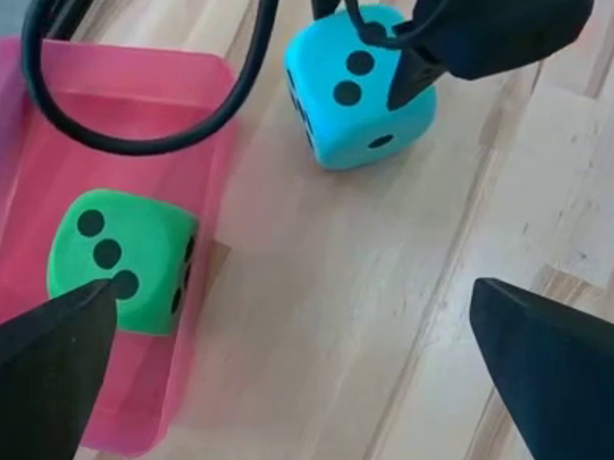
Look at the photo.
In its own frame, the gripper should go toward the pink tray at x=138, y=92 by one hundred millimetres left and two millimetres up.
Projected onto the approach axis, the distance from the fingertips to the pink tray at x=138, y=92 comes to three hundred eighteen millimetres.
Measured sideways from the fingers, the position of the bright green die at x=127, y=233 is eighty-three millimetres left.
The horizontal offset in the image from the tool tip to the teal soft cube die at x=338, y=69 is forty-three millimetres right.
